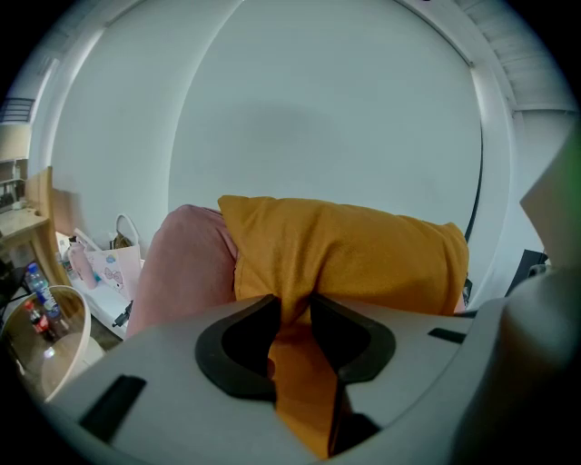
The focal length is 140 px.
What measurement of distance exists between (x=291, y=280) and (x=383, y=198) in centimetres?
44.7

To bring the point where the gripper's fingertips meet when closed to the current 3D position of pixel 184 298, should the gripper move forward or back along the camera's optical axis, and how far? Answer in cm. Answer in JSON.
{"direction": "forward", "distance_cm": 2.5}

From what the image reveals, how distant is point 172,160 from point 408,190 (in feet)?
2.58

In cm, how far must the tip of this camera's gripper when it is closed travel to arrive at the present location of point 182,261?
15.9

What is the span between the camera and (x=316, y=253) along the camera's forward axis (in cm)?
10.2

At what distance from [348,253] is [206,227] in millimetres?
193

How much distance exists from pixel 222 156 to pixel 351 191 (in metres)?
0.38

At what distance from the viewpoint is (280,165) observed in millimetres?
349

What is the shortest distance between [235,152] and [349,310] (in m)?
0.41

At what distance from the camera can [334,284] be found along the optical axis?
0.10m

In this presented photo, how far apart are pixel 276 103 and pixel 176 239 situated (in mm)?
401

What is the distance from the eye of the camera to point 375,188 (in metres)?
0.39

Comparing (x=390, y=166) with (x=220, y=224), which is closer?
(x=220, y=224)

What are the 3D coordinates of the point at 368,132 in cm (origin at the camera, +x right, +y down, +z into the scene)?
(23.5, -29.5, 33.4)

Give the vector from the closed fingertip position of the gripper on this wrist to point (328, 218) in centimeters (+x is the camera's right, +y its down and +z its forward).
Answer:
(2.3, -6.2, 0.1)

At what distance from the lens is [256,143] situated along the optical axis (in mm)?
327

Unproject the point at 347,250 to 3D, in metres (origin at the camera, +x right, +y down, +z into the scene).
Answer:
(0.045, 0.017, 0.104)

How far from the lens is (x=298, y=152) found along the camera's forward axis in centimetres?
34.1

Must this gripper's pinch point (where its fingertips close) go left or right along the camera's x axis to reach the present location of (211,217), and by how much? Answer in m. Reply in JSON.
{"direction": "left", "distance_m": 0.134}

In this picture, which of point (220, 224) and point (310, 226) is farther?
point (220, 224)

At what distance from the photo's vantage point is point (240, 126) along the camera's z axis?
1.018 ft

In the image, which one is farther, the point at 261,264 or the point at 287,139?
the point at 287,139

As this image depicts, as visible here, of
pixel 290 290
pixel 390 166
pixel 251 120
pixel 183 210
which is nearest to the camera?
pixel 290 290

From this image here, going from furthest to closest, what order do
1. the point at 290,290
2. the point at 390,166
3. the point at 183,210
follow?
1. the point at 390,166
2. the point at 183,210
3. the point at 290,290

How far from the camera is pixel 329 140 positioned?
13.25 inches

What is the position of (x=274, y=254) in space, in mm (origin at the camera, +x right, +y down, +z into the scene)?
(-12, 20, 105)

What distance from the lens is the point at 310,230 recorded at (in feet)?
0.35
